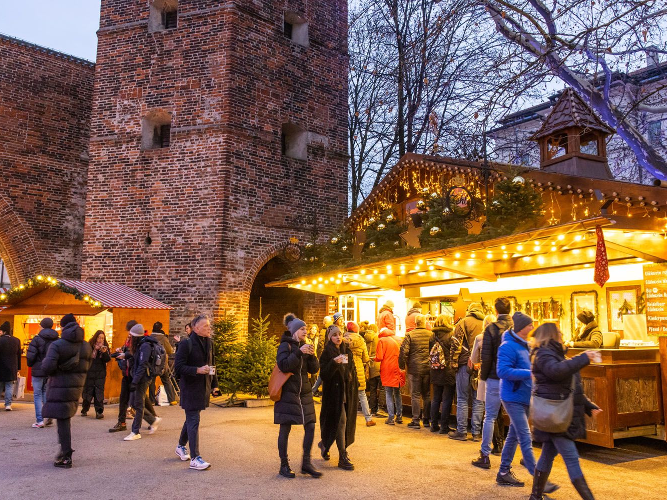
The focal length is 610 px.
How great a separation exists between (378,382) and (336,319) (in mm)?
1622

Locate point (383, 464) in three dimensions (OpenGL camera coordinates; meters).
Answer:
(0.58, -2.48, -7.11)

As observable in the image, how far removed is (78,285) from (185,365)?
7.83 meters

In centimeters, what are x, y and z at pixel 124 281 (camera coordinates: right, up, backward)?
(-545, -82, -1605)

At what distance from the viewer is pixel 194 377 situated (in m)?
6.75

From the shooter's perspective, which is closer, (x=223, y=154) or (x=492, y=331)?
(x=492, y=331)

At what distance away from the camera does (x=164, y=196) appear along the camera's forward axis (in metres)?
15.9

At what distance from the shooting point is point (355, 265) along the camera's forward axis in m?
12.0

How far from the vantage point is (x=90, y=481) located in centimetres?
631

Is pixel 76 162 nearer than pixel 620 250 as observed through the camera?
No

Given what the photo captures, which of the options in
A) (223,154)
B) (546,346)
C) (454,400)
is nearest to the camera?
(546,346)

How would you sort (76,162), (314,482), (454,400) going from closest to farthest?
(314,482) < (454,400) < (76,162)

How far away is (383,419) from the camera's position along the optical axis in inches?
424

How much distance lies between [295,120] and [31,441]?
1107 cm

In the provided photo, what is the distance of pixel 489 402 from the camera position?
674 centimetres

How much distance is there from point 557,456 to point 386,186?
8.29 m

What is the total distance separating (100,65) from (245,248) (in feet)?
21.8

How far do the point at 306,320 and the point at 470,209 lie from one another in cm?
768

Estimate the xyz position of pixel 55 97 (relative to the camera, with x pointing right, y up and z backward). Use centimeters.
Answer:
(-831, 457, -1839)

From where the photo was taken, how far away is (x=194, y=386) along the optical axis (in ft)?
22.1

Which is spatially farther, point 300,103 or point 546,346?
point 300,103

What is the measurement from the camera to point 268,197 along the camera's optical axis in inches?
647

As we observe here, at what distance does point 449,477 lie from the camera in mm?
6516
